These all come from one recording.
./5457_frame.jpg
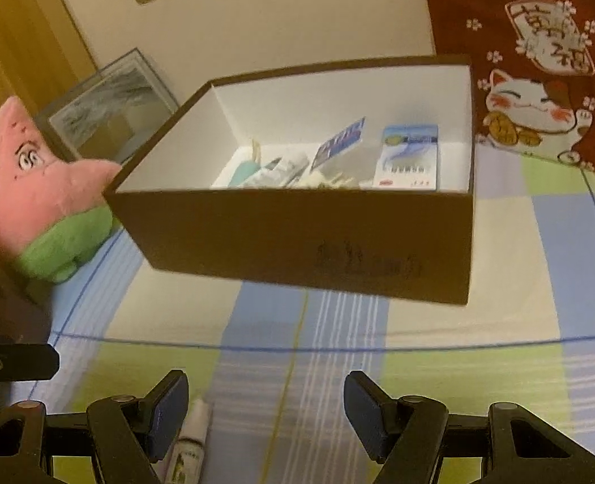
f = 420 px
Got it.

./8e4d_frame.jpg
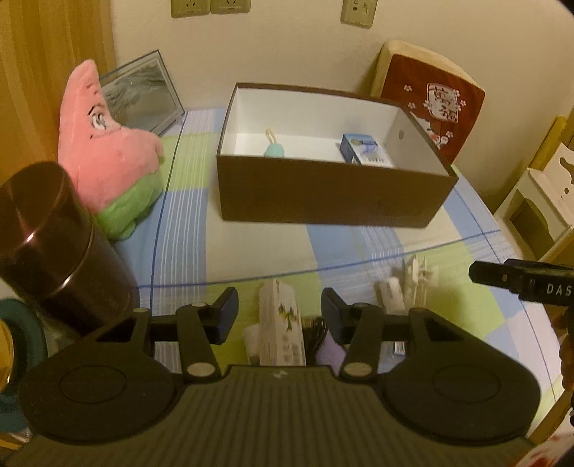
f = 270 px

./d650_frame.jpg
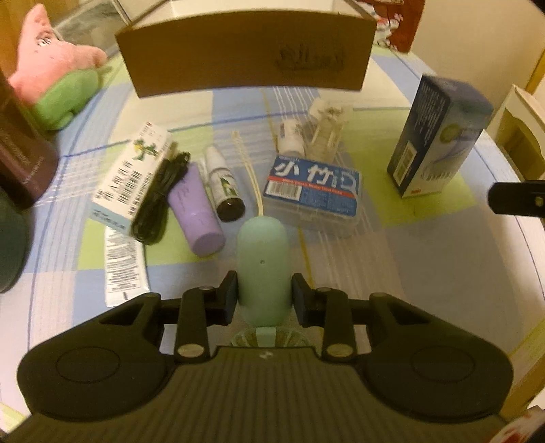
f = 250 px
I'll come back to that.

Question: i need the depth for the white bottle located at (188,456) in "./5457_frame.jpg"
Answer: About 0.274 m.

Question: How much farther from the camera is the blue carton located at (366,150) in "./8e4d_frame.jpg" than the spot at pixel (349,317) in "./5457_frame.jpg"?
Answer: 0.114 m.

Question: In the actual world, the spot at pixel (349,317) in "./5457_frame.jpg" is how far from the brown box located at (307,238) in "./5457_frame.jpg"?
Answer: About 0.080 m.

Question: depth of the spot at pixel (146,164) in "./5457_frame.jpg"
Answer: About 0.449 m.

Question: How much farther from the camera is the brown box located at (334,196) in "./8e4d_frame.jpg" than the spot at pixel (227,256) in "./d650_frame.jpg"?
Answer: 0.144 m.

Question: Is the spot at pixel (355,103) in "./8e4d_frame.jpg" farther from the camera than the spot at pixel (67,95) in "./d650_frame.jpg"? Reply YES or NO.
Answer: YES.

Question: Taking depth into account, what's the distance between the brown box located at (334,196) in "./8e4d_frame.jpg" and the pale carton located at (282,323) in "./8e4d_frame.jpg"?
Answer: About 0.182 m.

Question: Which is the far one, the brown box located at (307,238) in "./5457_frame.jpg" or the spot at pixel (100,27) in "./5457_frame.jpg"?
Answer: The spot at pixel (100,27) in "./5457_frame.jpg".

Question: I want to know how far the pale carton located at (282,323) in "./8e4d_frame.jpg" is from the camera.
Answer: About 0.253 m.

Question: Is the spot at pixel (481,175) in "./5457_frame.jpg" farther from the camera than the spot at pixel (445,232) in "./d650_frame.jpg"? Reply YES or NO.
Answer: YES.

